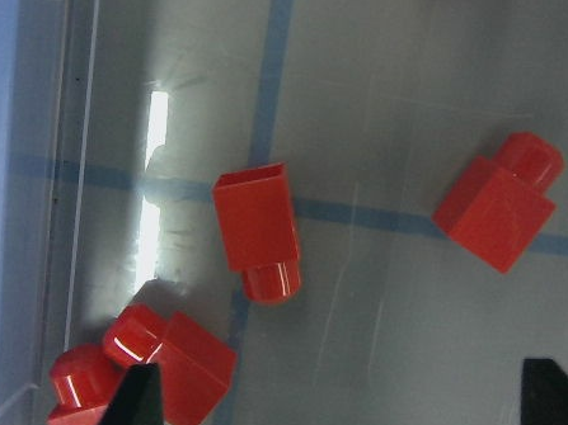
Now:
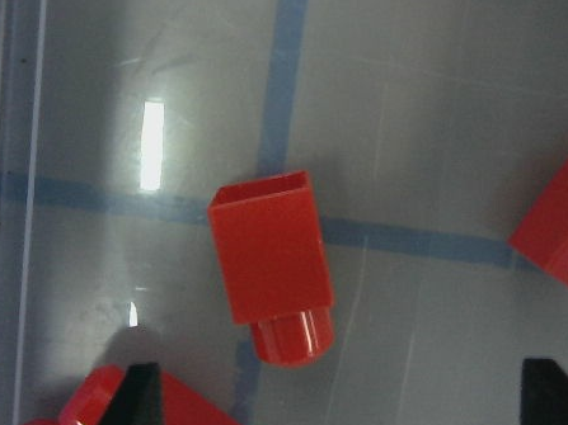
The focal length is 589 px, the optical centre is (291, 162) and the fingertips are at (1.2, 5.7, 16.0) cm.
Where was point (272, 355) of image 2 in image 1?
[256, 294]
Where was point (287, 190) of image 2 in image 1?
[269, 177]
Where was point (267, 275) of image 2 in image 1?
[253, 237]
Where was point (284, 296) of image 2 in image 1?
[265, 251]
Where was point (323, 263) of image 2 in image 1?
[292, 229]
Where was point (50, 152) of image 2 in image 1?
[96, 147]
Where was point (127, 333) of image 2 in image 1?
[151, 282]
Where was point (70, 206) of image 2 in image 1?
[111, 186]
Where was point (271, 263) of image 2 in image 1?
[257, 228]
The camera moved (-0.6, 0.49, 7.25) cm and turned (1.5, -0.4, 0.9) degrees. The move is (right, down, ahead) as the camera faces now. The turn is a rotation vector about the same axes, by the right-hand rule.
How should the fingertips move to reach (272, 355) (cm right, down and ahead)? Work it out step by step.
Same point in image 1: (256, 294)
Lens distortion: small
Without the rotation = (256, 294) rotated by (-1.5, 0.4, -0.9) degrees = (262, 311)
Disparity in y = 311 - 355 = -44 px
Pixels from centre = 311 - 162 = 149 px
Depth = (focal length * move down - pixels from centre * move ahead) / disparity = (589 * 0.49 - 149 * 7.25) / (-44) = (288.61 - 1080.25) / (-44) = -791.64 / (-44) = 18.0 cm
Right of the camera = (x - centre x) * depth / focal length = (272 - 291) * 18.0 / 589 = -0.6 cm
Down from the camera = (y - centre y) * depth / focal length = (355 - 162) * 18.0 / 589 = 5.9 cm
Offset = (right, down, depth) - fingertips = (-0.6, 5.9, 18.0) - (1.2, 5.7, 16.0) = (-1.8, 0.2, 2.0) cm
Between the fingers? no
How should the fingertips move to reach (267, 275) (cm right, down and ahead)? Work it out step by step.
Same point in image 1: (253, 237)
Lens distortion: small
Without the rotation = (253, 237) rotated by (-1.5, 0.4, -0.9) degrees = (258, 253)
Disparity in y = 253 - 275 = -22 px
Pixels from centre = 253 - 162 = 91 px
Depth = (focal length * move down - pixels from centre * move ahead) / disparity = (589 * 0.49 - 91 * 7.25) / (-22) = (288.61 - 659.75) / (-22) = -371.14 / (-22) = 16.9 cm
Right of the camera = (x - centre x) * depth / focal length = (267 - 291) * 16.9 / 589 = -0.7 cm
Down from the camera = (y - centre y) * depth / focal length = (275 - 162) * 16.9 / 589 = 3.2 cm
Offset = (right, down, depth) - fingertips = (-0.7, 3.2, 16.9) - (1.2, 5.7, 16.0) = (-1.9, -2.5, 0.9) cm
Between the fingers? no
